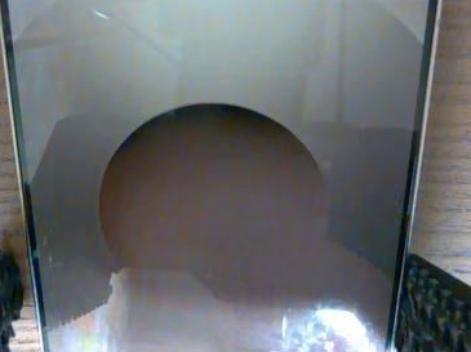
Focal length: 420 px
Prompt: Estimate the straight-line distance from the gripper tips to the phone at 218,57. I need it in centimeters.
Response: 5.0 cm

